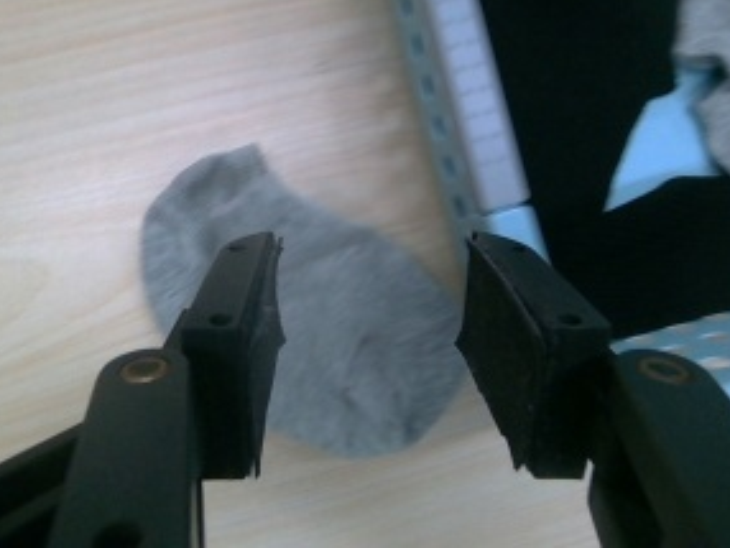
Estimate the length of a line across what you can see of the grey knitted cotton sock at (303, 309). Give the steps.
Physical size ≈ 13.5 cm
Opposite edges: (166, 189), (433, 422)
Apparent size = sqrt((433 - 166)^2 + (422 - 189)^2) = 354 px
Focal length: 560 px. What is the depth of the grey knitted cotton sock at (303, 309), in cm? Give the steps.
Depth = focal length * physical size / apparent size = 560 * 13.5 / 354 = 21.4 cm
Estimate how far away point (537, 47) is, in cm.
20.9
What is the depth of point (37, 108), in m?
0.203
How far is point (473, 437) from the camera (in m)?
0.222
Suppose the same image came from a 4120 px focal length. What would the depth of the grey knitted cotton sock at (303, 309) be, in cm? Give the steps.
Depth = focal length * physical size / apparent size = 4120 * 13.5 / 354 = 157.1 cm
